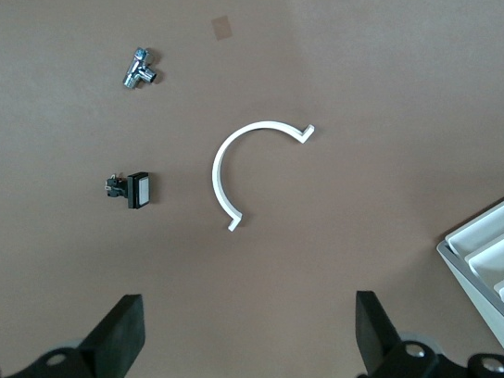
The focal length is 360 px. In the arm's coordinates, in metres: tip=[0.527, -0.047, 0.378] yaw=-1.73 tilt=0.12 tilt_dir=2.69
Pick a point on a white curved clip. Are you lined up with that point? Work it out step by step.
White curved clip: pixel (301, 136)
Where the gripper would land: (276, 154)
Offset right in the image ≈ 0.037 m
Offset up in the image ≈ 0.028 m
Image right, in the arm's axes = (cos(yaw), sin(yaw)) = (cos(-1.73), sin(-1.73)) = (-0.159, -0.987)
Image up, in the arm's axes = (-sin(yaw), cos(yaw)) = (0.987, -0.159)
Move = offset right * image right + offset up * image up = 0.037 * (-0.159, -0.987) + 0.028 * (0.987, -0.159) = (0.022, -0.041) m
Target = tip + move = (0.527, -0.047) + (0.022, -0.041) = (0.549, -0.088) m
Length of the move = sqrt(0.022^2 + (-0.041)^2) = 0.047 m
Lined up (within 0.02 m)? 0.047 >= 0.02, so no
